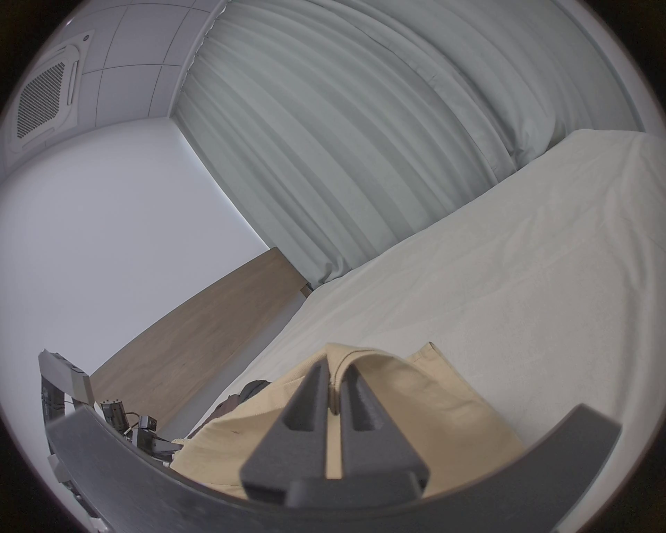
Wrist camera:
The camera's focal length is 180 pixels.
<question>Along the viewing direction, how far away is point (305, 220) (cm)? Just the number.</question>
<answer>119.8</answer>
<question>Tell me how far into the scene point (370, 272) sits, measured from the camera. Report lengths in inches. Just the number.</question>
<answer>35.2</answer>
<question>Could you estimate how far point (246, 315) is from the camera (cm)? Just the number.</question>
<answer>101.3</answer>
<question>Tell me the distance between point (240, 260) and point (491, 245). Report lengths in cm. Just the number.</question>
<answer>138.9</answer>
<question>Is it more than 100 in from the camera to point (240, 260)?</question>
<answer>no</answer>
